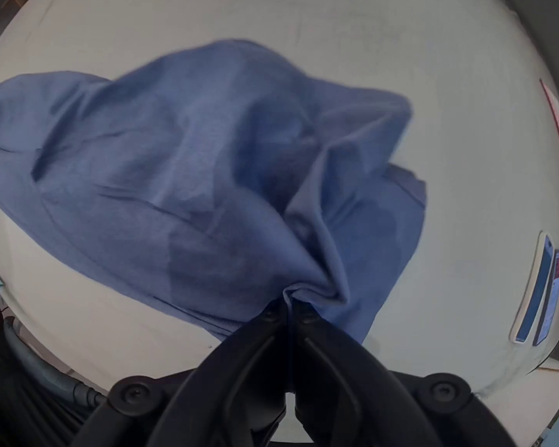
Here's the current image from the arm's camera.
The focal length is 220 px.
Q1. what is distance of pixel column 356, row 389 to the camera
A1. Approximately 0.052m

Q2. How much distance lies between pixel column 321, row 331 and pixel column 224, row 366, point to point?
A2. Approximately 0.041m

Q3. Tell me the distance from the viewpoint to pixel column 321, row 331.
A3. Approximately 0.083m

Q4. Please give distance of pixel column 208, row 390 from pixel column 356, row 389.
A4. Approximately 0.044m

Q5. What's the camera's distance to pixel column 200, row 380?
A5. Approximately 0.055m

Q6. For this image, determine the depth of pixel column 327, row 355.
A6. Approximately 0.069m

Q7. Where along the depth axis is pixel column 208, row 390, counting from the camera?
A7. Approximately 0.051m

Q8. Could you estimate how far pixel column 224, row 366 is from the camera?
A8. Approximately 0.062m

